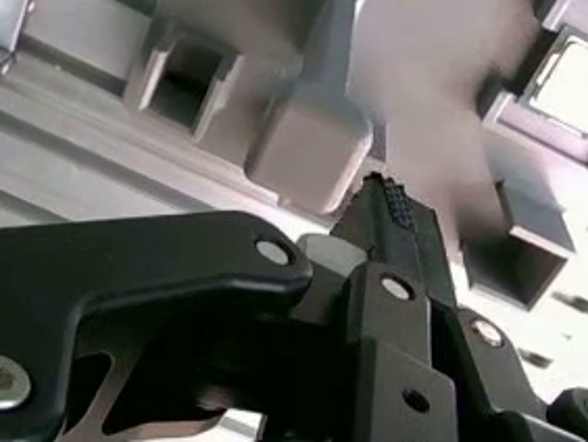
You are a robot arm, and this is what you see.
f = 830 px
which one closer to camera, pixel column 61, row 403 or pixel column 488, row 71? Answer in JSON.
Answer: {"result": "pixel column 61, row 403"}
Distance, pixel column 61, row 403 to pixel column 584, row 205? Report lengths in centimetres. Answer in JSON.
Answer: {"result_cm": 34.6}
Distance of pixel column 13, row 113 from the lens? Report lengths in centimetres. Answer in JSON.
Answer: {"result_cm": 39.3}
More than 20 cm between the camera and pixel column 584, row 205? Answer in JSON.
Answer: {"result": true}
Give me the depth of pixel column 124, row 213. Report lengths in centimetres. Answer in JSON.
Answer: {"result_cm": 41.3}
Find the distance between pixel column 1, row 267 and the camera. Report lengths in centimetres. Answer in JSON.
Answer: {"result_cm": 9.0}
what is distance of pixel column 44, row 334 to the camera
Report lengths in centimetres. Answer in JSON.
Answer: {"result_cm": 8.3}
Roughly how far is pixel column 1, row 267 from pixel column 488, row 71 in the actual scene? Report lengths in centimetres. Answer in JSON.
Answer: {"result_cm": 30.0}
